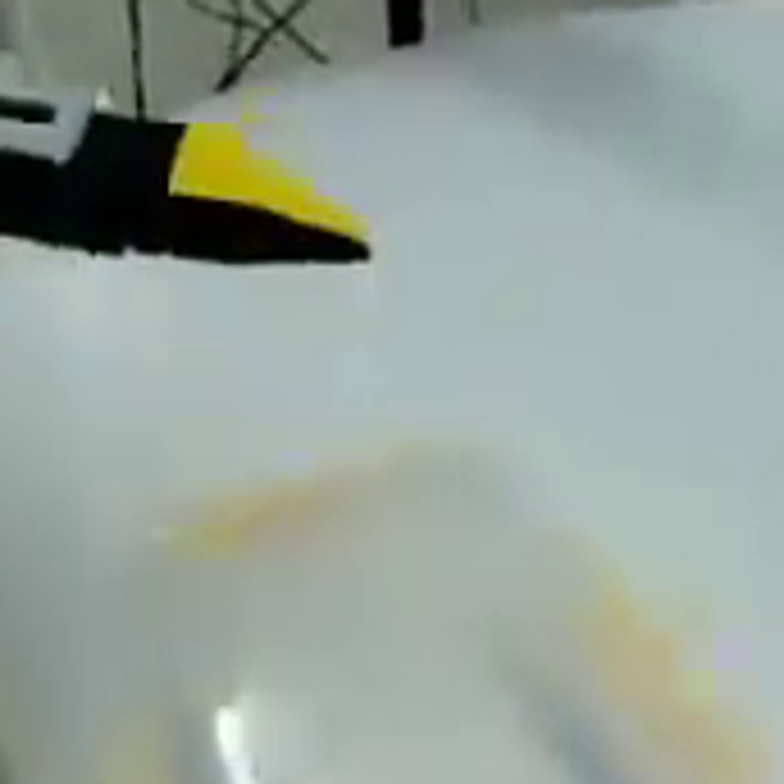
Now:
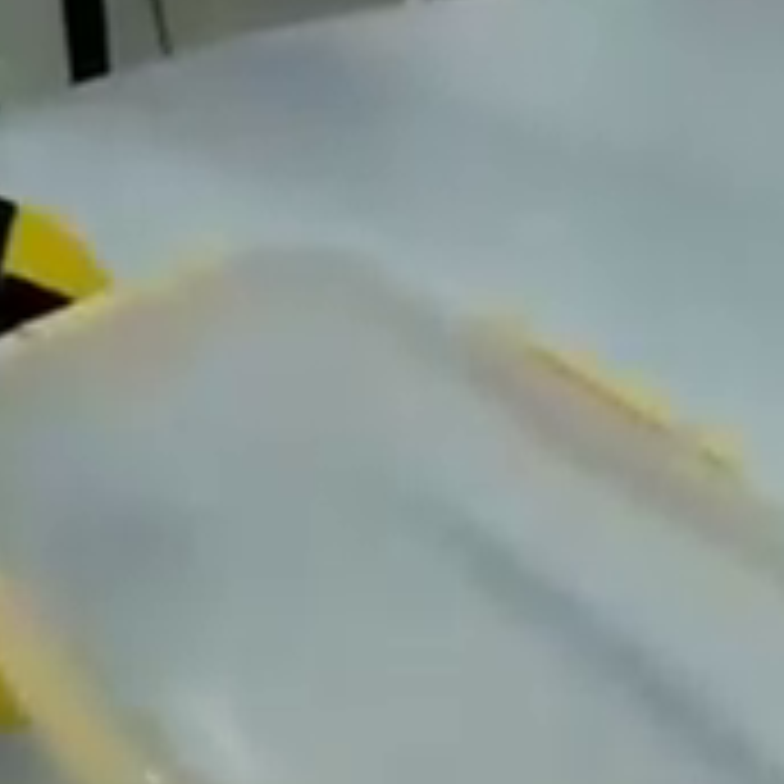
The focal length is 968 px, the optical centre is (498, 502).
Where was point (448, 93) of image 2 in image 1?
[710, 89]
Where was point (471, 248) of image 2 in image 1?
[716, 212]
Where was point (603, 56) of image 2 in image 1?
out of view
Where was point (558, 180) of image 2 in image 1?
out of view
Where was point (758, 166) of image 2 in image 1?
out of view
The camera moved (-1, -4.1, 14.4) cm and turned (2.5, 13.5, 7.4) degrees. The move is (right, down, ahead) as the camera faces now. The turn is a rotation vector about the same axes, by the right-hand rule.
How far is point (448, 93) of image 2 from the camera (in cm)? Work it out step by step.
In image 1: (710, 89)
Lens distortion: too large to triangulate
Depth by eye ≈ 50.2 cm
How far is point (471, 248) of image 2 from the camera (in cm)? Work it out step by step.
In image 1: (716, 212)
Lens distortion: too large to triangulate
Depth by eye ≈ 36.2 cm
